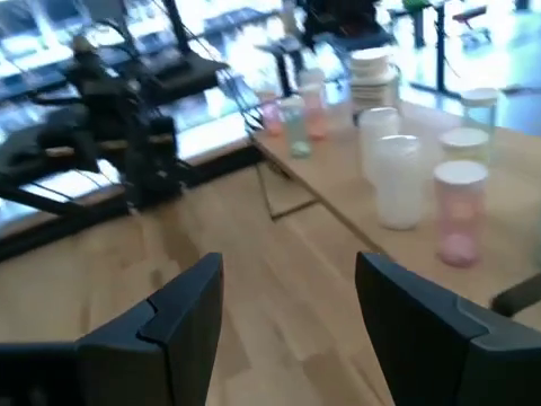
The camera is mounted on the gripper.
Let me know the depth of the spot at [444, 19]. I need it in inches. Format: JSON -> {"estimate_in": 112.4}
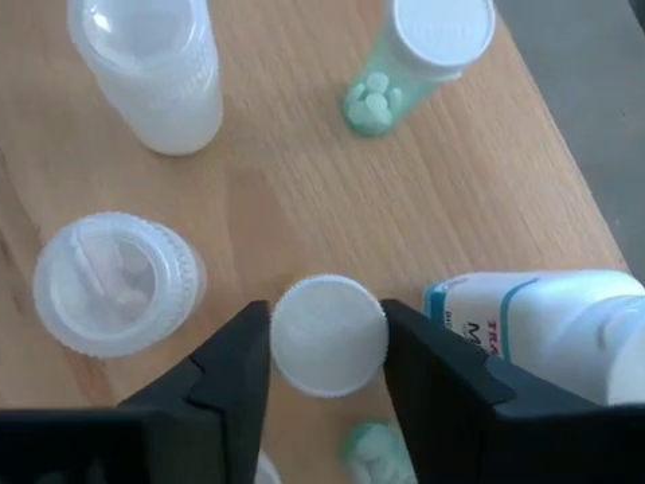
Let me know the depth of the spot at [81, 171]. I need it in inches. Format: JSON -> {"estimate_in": 5.8}
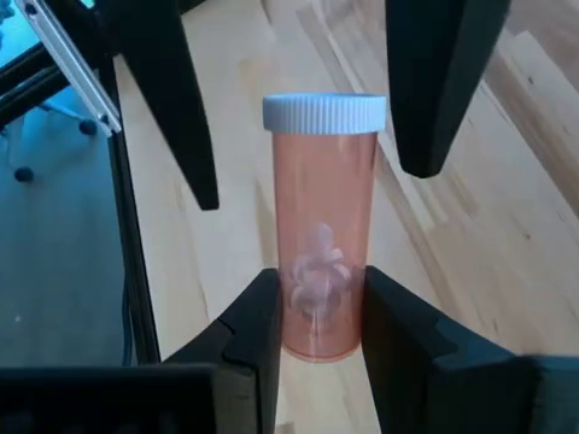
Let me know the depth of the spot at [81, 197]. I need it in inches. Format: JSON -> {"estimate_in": 61.9}
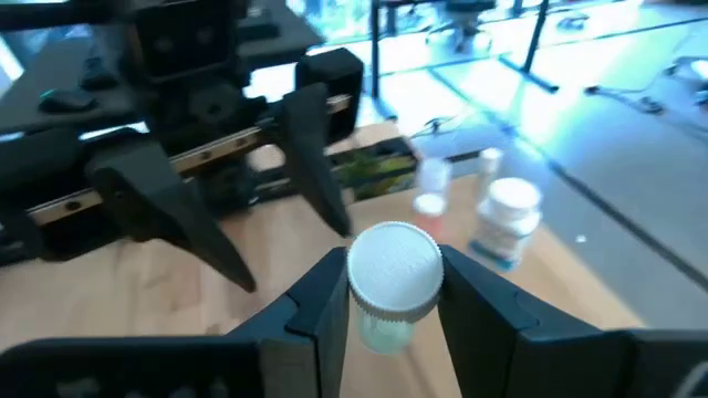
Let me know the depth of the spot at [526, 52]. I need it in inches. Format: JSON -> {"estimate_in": 120.7}
